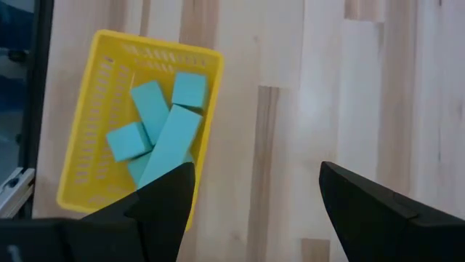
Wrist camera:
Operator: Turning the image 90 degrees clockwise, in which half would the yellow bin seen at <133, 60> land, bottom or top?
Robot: top
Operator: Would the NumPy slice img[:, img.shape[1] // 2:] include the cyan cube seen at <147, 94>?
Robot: no
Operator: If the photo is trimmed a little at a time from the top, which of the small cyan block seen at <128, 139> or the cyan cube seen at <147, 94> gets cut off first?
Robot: the cyan cube
